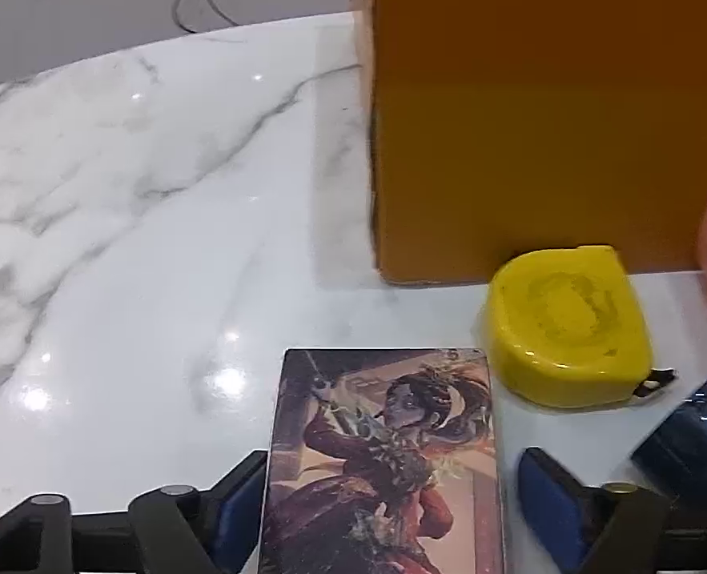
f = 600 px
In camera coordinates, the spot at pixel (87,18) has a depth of 112.7 centimetres.
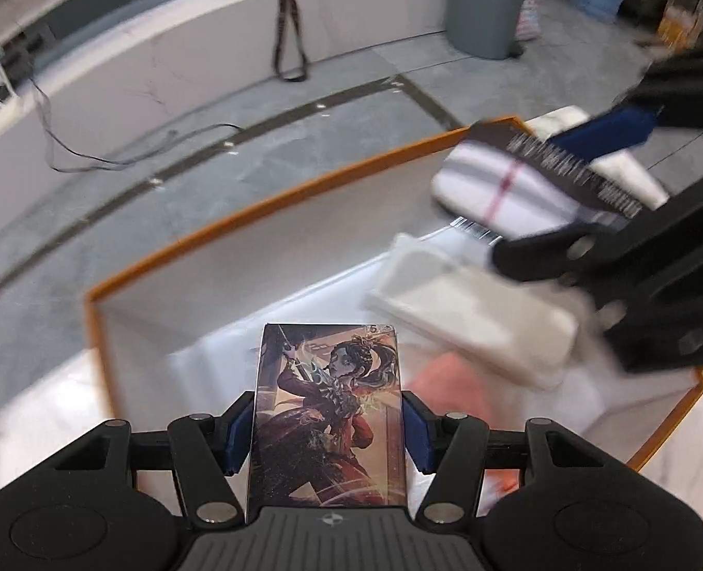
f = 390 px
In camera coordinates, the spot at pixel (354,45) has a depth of 108.7 centimetres.
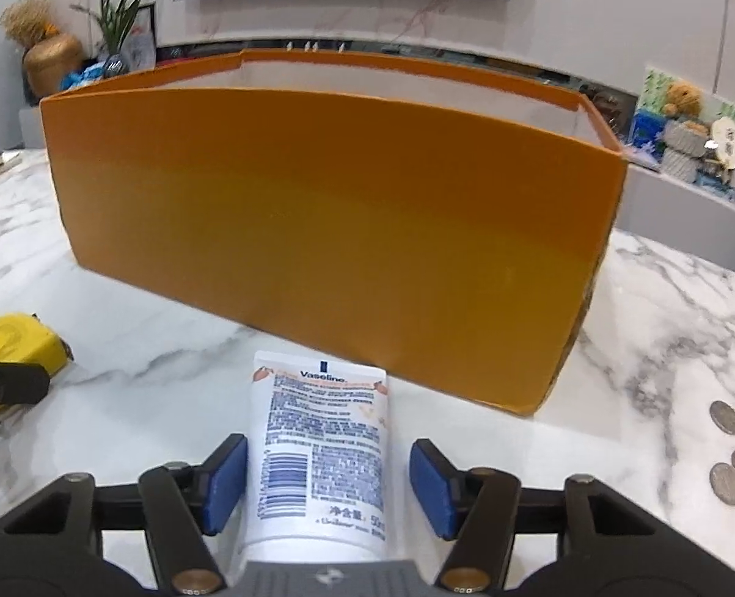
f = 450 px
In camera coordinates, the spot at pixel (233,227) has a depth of 19.7 centimetres.
